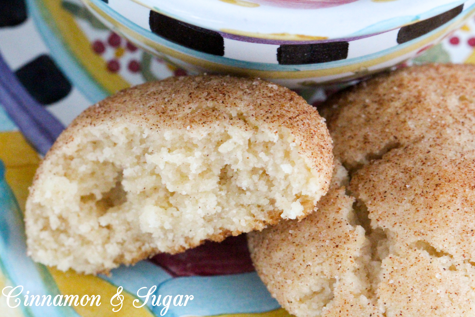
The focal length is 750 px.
So how far away from us is the snickerdoodle cookie @ x=175, y=171 in this picture in centimeters? Use a full sentence. The photo places the snickerdoodle cookie @ x=175, y=171 at a depth of 15.4 centimetres.
Estimate the distance from the camera to the spot at x=32, y=104. Measure in centimeters. Use a full sentence. The photo places the spot at x=32, y=104 at a depth of 19.6 centimetres.
What distance separates the spot at x=179, y=196 from the camera in centimeters? Use a full sentence. In this image, the depth of the spot at x=179, y=196 is roughly 15.7 centimetres.
Is the spot at x=446, y=214 at less than 20 centimetres from the camera? Yes or no? Yes
